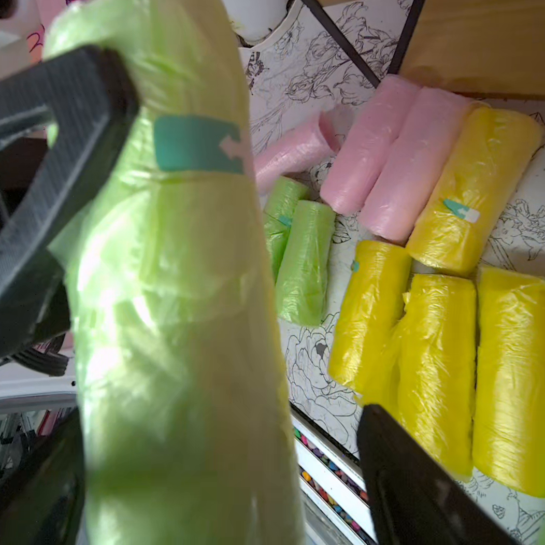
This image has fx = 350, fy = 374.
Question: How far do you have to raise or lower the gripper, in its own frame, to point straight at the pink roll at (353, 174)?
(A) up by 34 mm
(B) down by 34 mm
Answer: B

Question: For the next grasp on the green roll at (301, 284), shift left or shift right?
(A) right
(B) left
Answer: A

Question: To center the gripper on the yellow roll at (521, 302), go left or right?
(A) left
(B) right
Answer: B

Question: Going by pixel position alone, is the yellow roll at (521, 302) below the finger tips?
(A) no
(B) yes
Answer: A

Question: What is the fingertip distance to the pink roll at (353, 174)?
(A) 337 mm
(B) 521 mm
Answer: A

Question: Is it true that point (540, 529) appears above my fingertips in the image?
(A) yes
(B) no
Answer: B

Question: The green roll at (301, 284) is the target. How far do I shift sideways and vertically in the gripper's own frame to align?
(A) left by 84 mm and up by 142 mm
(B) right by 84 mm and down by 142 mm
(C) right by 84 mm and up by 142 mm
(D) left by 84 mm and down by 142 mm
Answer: B

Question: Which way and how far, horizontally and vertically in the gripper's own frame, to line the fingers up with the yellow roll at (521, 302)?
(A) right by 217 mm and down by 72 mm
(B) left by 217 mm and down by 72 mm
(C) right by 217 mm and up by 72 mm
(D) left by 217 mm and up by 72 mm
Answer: A

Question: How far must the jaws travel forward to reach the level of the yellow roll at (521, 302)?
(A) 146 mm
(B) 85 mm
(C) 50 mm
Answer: A

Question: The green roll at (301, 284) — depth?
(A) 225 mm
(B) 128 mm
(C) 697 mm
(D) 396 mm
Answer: D

